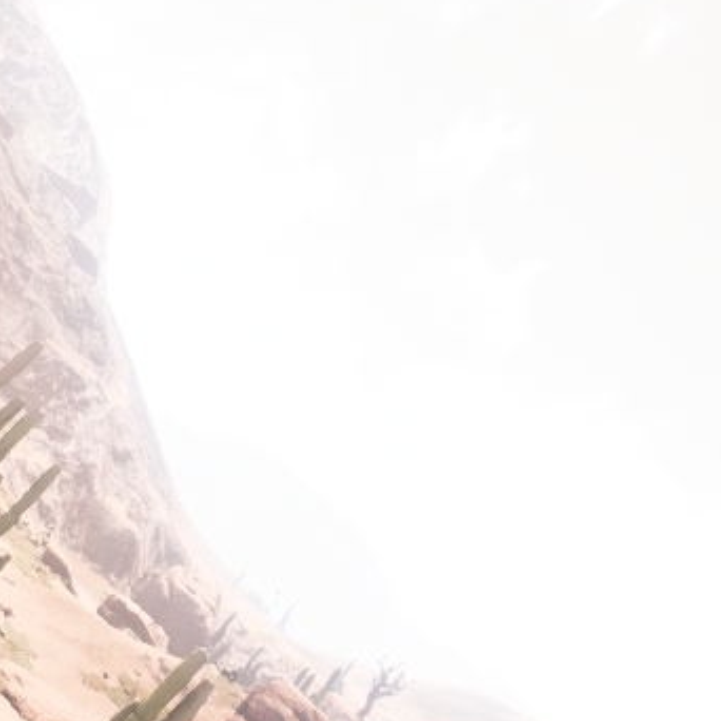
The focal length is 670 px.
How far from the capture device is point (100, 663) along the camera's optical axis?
20.8m

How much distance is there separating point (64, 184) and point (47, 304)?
22809mm

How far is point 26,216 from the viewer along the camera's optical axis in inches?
2123

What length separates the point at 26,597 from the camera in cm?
2061

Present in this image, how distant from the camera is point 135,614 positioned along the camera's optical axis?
31851 mm

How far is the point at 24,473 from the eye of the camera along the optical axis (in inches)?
1457

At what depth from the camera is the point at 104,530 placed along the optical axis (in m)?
43.5

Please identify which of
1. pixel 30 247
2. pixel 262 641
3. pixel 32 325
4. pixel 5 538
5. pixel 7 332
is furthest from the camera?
pixel 262 641

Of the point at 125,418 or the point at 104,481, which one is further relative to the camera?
the point at 125,418

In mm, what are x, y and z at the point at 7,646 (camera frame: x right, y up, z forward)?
(-8696, -6953, 15715)

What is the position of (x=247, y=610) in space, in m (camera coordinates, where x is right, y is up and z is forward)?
(-11.61, -24.48, 66.20)

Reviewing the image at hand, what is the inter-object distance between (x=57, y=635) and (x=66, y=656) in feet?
4.18

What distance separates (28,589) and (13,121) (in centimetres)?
6176

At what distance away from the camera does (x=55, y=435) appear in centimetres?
4308

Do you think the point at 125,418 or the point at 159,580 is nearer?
the point at 159,580

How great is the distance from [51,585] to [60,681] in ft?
26.6

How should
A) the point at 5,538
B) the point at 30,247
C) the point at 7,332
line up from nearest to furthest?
the point at 5,538
the point at 7,332
the point at 30,247

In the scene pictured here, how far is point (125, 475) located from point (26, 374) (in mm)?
11633

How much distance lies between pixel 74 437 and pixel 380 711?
46.1 meters

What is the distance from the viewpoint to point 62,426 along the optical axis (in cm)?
4384

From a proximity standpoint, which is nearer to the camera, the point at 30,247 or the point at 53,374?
the point at 53,374

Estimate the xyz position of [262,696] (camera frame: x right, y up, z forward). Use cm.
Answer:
(-331, -1071, 2163)

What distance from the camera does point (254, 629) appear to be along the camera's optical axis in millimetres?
61961
